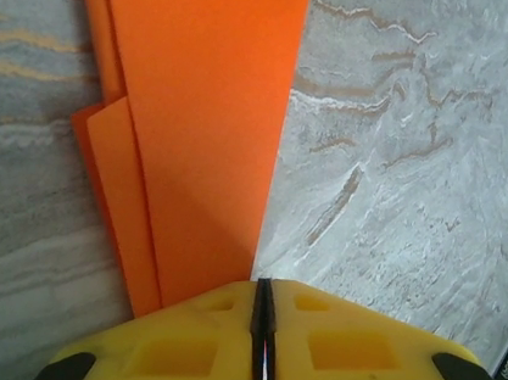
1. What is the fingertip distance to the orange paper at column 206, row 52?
About 0.051 m.
